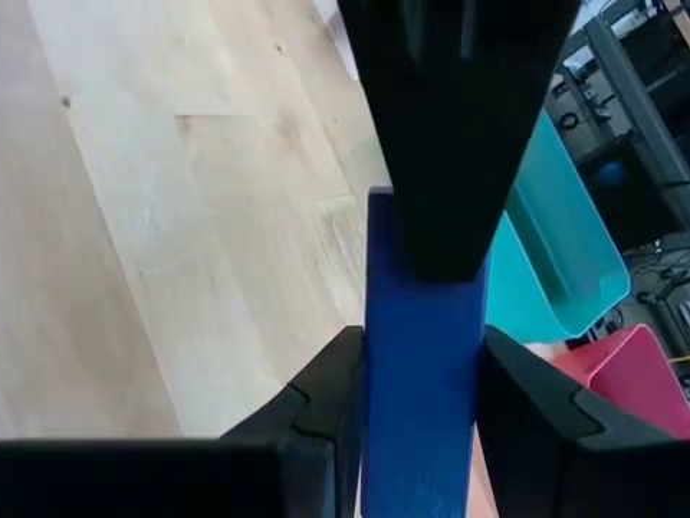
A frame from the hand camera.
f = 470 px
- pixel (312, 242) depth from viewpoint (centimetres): 25.8
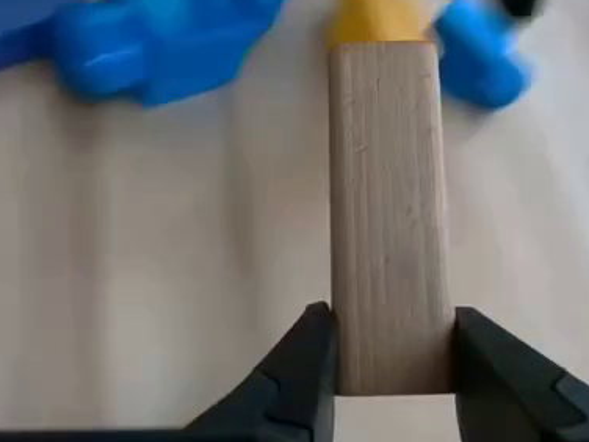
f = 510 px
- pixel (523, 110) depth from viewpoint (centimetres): 28.8
